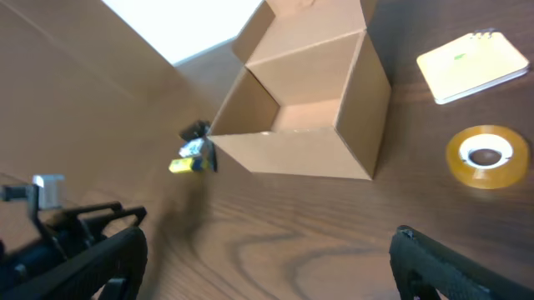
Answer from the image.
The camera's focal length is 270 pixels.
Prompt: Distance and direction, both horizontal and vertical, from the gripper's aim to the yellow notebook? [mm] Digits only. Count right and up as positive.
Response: [+225, +36]

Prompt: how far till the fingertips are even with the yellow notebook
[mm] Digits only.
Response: 230

